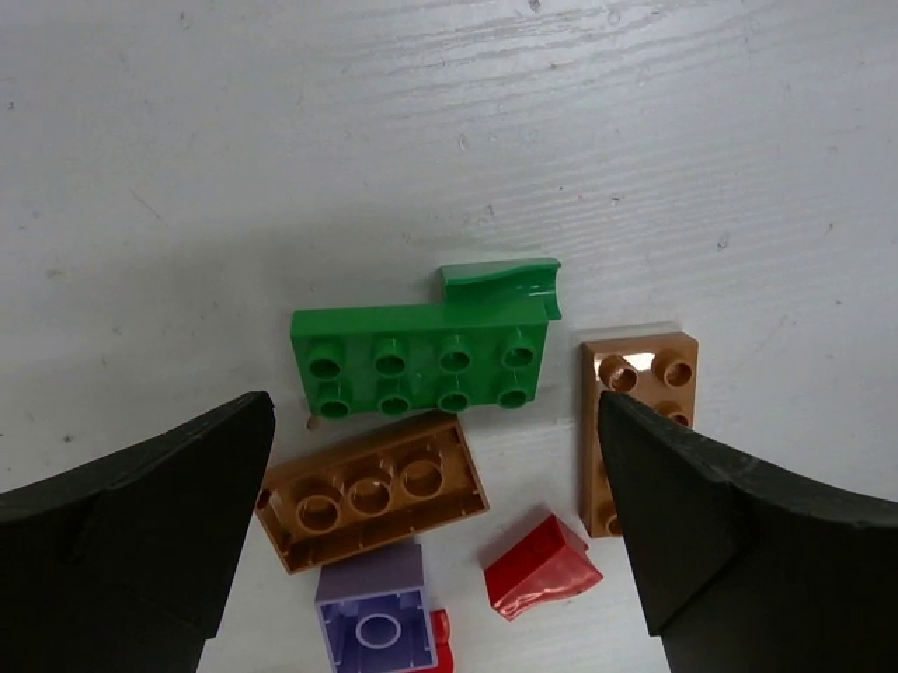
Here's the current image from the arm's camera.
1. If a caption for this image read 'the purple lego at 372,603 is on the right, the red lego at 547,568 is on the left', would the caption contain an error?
yes
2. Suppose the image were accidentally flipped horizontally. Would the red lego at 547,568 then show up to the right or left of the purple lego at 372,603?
left
